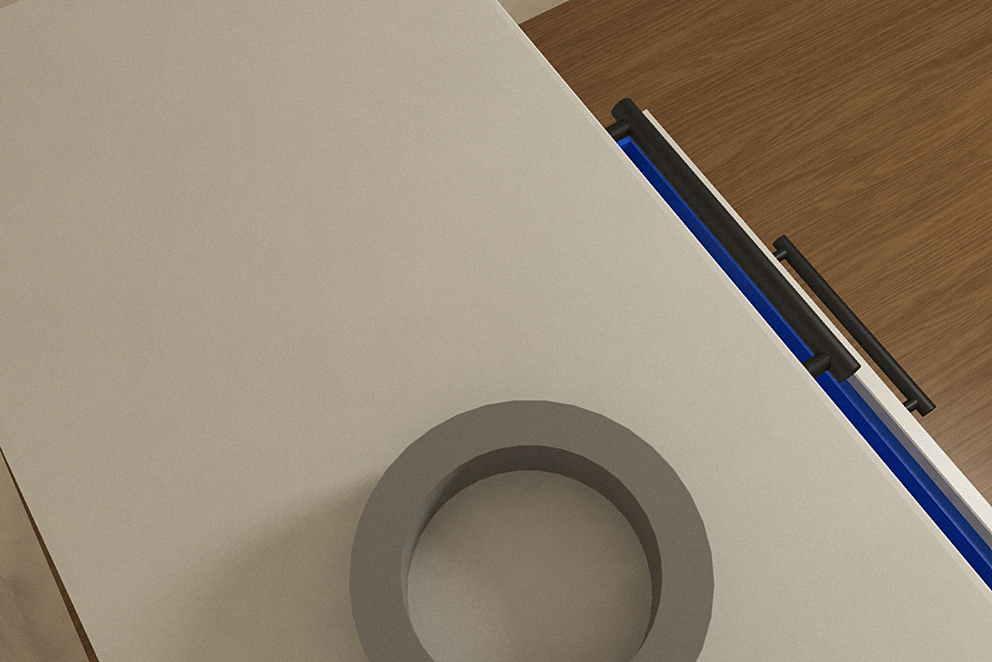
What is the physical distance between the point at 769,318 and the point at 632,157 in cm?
15.7

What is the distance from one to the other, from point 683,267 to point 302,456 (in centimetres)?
14.8

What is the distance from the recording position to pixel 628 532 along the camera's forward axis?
0.34 meters

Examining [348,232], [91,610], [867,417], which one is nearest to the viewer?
[91,610]

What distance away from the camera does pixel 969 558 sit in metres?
0.65

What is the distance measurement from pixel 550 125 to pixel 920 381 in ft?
1.86

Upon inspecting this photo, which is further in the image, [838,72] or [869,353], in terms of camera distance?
[838,72]

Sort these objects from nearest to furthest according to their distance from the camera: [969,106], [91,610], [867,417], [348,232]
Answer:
[91,610], [348,232], [867,417], [969,106]

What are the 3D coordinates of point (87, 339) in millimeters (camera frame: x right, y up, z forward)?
(-142, -3, 373)

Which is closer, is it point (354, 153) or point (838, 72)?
point (354, 153)

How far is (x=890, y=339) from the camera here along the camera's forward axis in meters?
0.88

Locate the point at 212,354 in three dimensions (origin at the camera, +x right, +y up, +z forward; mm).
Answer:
(-97, -8, 371)

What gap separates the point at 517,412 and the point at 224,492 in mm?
99

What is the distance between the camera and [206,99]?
1.373 feet

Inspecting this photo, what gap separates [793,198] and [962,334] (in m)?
0.18

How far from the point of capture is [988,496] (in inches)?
32.42

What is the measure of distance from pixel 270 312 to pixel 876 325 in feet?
2.11

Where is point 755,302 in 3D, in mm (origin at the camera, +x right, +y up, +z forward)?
(175, 19, 728)

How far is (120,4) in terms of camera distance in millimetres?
440

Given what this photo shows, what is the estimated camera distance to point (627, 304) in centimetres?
37.8

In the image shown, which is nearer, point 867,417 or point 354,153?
point 354,153

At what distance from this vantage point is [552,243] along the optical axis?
38.9 cm

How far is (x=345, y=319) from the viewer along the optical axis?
37.6cm
